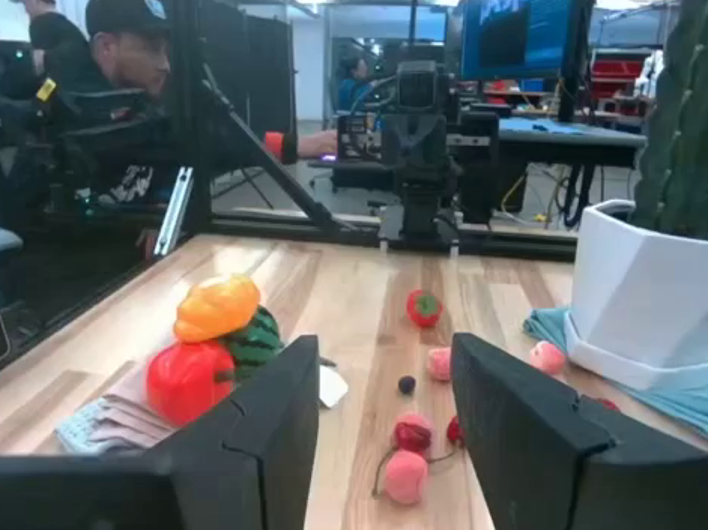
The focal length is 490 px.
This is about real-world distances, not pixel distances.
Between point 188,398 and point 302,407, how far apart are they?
25.2 centimetres

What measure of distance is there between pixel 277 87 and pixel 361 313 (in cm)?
500.2

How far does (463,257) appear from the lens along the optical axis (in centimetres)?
74.2

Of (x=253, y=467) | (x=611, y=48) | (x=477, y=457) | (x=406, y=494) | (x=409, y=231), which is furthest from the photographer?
(x=611, y=48)

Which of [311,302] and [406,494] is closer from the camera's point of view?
[406,494]

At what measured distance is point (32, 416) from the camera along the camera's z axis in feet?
1.19

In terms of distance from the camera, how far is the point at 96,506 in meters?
0.04

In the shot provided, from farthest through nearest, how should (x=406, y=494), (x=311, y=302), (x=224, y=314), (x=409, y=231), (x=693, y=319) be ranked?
(x=409, y=231) → (x=311, y=302) → (x=693, y=319) → (x=224, y=314) → (x=406, y=494)

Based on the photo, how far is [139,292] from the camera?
1.894 ft

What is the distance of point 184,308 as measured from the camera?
31.8cm

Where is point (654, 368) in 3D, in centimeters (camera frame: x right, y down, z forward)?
(25.0, 8.6, 40.8)

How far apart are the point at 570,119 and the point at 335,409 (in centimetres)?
130.6

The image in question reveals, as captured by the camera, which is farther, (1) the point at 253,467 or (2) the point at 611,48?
(2) the point at 611,48

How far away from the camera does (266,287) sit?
609 mm

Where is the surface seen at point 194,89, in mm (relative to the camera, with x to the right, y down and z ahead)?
(-239, -263, 723)

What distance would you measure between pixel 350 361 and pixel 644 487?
0.42 m

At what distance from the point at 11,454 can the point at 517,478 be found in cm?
37.6

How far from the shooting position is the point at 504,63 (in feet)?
4.01

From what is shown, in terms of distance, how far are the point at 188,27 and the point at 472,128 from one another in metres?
0.43

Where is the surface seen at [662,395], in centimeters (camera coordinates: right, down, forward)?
(25.8, 11.0, 41.1)

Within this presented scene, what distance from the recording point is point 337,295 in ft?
1.97

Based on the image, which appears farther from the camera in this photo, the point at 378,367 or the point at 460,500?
the point at 378,367

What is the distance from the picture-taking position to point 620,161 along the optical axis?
115.3 centimetres
